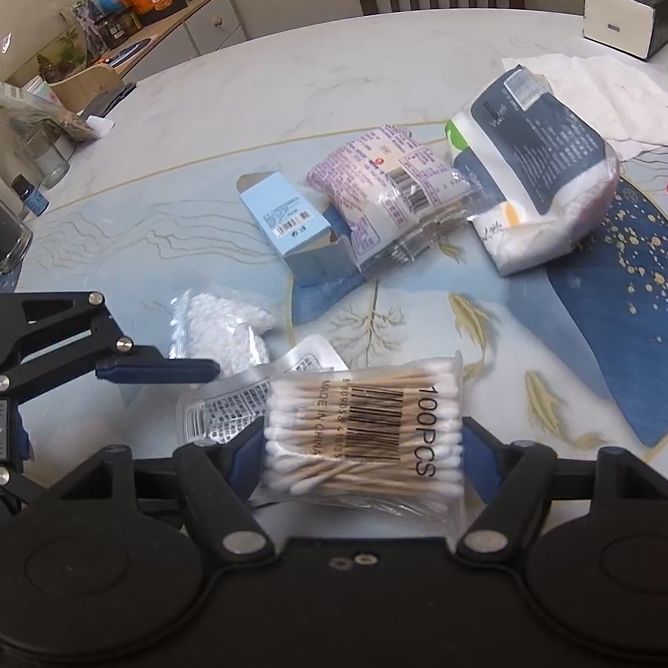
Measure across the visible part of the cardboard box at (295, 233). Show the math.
Actual span ≈ 3.1 cm
Opposite edges: (275, 248), (322, 216)
Span in the image = √((322 - 275)² + (248 - 216)²) = 57 px
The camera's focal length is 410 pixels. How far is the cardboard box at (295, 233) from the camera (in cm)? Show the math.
Depth = focal length · actual span / span in the image = 410 · 3.1 / 57 = 22.3 cm
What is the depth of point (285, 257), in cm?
20.8
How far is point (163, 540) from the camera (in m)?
0.051
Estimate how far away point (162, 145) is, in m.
0.365
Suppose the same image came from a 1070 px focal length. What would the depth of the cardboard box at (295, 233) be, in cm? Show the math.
Depth = focal length · actual span / span in the image = 1070 · 3.1 / 57 = 58.2 cm
